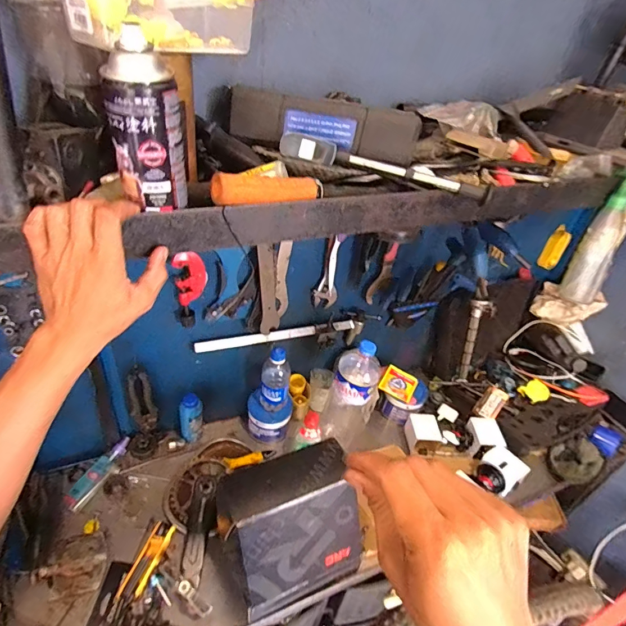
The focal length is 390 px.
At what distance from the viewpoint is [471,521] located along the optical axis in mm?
230

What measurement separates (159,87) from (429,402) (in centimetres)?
97.6

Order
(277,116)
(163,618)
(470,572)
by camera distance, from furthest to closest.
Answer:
1. (163,618)
2. (277,116)
3. (470,572)

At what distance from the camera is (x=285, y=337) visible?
2.727 feet

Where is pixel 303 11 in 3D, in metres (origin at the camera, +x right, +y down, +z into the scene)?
(-0.017, -0.434, 0.567)

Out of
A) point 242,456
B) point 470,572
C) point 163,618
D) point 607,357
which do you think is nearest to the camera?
point 470,572

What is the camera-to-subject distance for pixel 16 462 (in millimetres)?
312

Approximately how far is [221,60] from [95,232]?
357mm

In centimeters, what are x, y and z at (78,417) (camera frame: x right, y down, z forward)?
(-49.7, 22.1, 76.7)

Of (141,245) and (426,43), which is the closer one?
(141,245)

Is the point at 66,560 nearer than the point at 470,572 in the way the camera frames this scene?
No

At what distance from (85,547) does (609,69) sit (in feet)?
4.219

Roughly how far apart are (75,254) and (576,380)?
1241 mm

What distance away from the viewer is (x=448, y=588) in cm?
21.4

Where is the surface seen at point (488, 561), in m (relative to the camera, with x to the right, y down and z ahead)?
(0.096, 0.138, 0.223)

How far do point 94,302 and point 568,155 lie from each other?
0.771m

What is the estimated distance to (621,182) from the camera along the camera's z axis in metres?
0.696

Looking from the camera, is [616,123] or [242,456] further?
[242,456]

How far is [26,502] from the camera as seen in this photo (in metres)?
0.670

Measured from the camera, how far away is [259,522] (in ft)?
1.816

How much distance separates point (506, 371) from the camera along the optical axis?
3.724ft

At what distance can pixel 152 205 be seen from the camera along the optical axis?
0.384m

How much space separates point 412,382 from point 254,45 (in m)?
0.786
